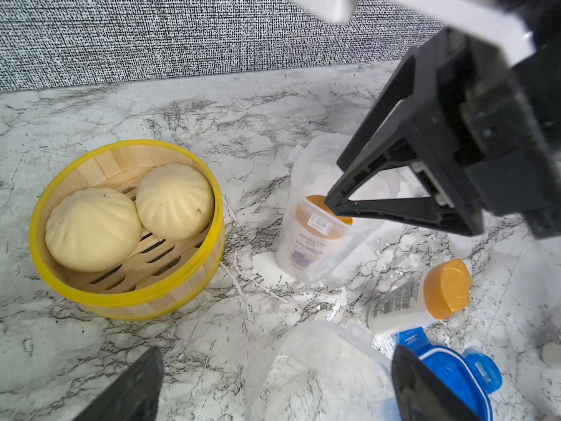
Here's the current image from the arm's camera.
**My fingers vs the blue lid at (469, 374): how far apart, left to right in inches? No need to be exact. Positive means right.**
+8

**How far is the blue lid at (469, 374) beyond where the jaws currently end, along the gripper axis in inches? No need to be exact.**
4

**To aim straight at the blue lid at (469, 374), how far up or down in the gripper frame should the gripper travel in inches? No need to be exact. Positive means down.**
+6

